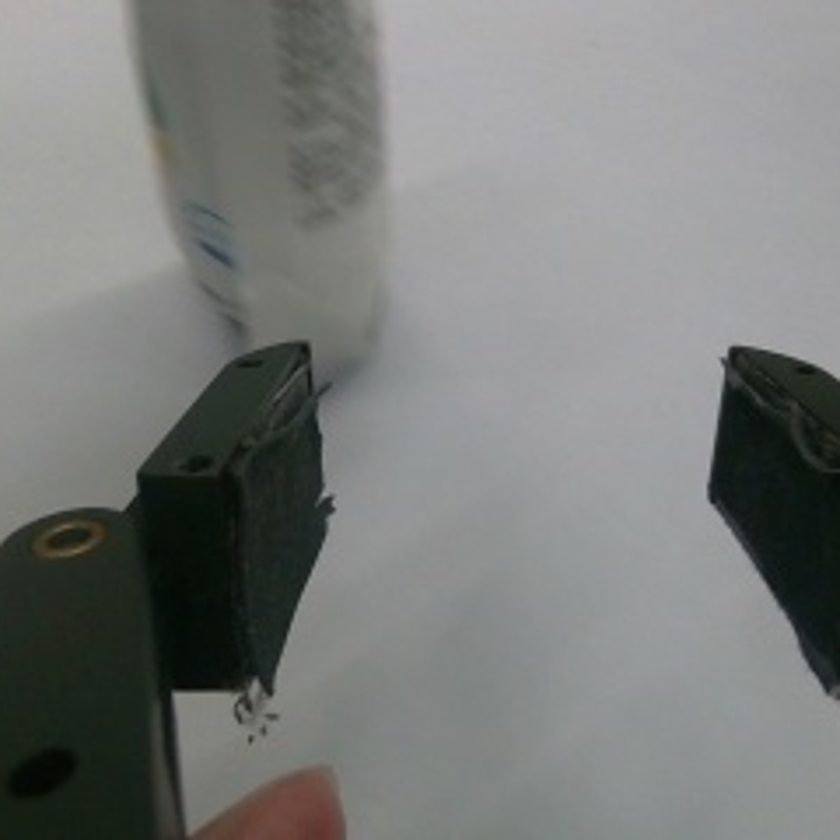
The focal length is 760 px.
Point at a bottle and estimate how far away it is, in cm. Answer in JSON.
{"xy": [260, 82], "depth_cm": 12.7}
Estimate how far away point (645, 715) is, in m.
0.15
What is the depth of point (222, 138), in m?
0.13
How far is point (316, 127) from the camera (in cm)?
13.7
